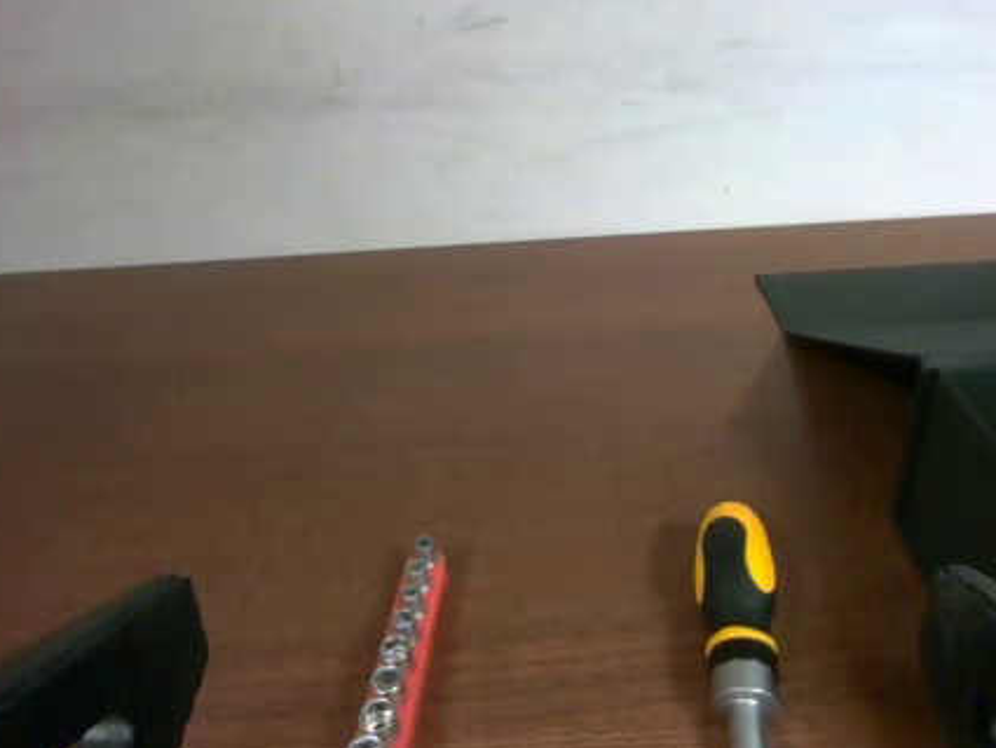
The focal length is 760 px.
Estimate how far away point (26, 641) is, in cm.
29.9
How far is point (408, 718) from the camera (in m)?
0.25
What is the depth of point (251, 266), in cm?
60.5
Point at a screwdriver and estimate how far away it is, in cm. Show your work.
Pixel: (734, 552)
Edge pixels: (705, 633), (769, 631)
Size in the image = sqrt((769 - 705)**2 + (633 - 631)**2) = 64 px
Actual size ~ 2.2 cm
Distance = focal length * actual size / size in the image = 760 * 2.2 / 64 = 26.1 cm
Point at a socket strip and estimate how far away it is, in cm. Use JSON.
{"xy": [394, 690], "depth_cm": 25.3}
